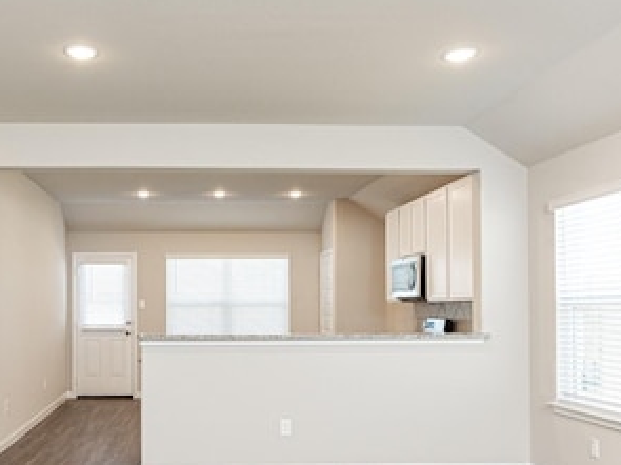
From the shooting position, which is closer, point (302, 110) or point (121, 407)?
point (302, 110)

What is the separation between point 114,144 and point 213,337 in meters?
1.53

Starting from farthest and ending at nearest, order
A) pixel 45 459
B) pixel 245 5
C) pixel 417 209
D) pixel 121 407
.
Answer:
1. pixel 121 407
2. pixel 417 209
3. pixel 45 459
4. pixel 245 5

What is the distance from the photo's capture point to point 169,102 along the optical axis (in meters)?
3.84

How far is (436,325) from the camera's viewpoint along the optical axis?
5.44 metres

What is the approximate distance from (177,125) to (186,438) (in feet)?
7.26

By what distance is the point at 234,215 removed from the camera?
311 inches

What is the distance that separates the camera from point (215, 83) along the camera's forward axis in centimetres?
357

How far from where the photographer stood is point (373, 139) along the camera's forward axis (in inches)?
182

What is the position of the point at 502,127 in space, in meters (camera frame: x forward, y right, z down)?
(4.47, 1.21, -0.66)

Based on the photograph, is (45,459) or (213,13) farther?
(45,459)

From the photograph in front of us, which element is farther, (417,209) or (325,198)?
(325,198)

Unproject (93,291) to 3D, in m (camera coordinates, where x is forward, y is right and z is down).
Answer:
(7.81, -2.92, 0.79)

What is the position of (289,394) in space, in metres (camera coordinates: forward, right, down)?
(4.32, -0.17, 1.17)

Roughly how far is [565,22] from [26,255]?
4.65 m

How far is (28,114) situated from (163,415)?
2256 mm

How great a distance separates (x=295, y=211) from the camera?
26.0ft

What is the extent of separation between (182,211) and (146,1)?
5130 millimetres

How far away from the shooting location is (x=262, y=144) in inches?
174

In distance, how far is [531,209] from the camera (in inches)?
187

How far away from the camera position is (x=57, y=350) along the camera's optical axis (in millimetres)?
6885

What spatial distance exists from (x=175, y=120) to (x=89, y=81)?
88 centimetres

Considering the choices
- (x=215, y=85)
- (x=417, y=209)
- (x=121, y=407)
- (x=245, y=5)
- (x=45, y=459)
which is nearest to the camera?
(x=245, y=5)
